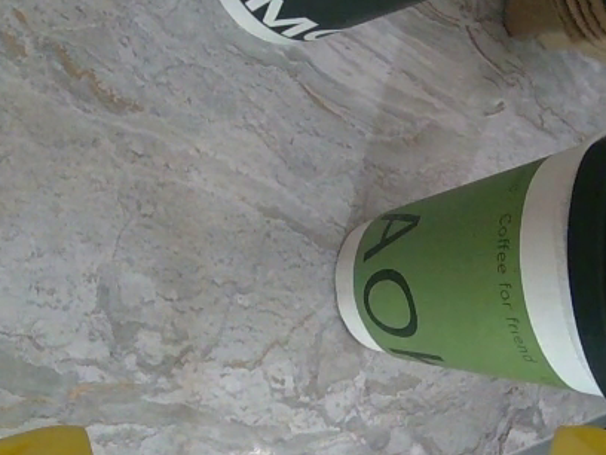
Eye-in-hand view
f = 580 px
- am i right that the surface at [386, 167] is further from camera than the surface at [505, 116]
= No.
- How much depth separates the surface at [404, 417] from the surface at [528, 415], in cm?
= 6.4
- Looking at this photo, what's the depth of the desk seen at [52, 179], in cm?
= 18.3
